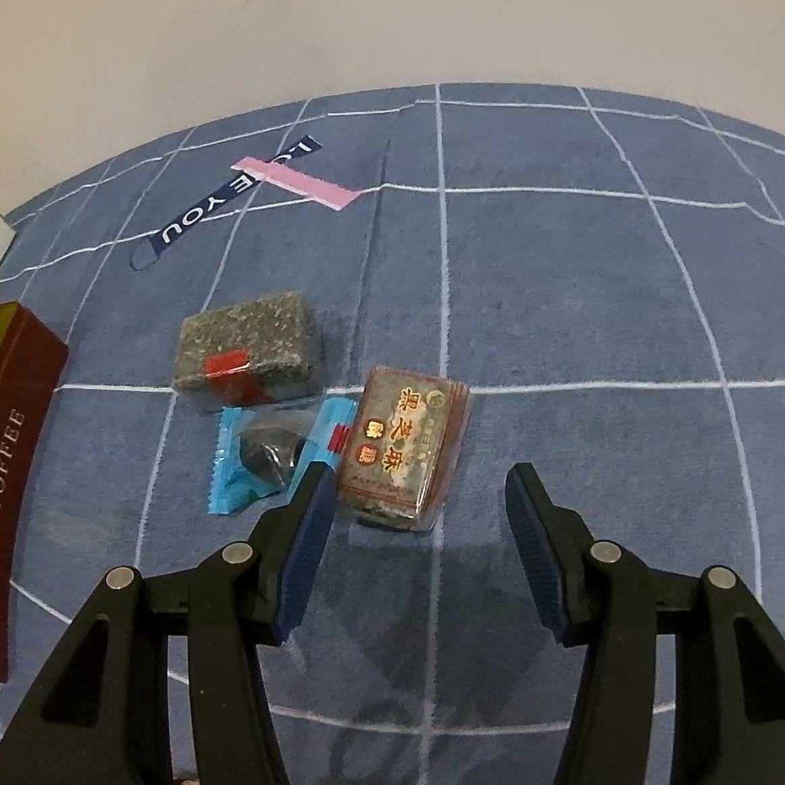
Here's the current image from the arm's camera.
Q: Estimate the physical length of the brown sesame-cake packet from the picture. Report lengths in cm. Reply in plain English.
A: It's 5.0 cm long.
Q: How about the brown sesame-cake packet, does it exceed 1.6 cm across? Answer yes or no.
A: yes
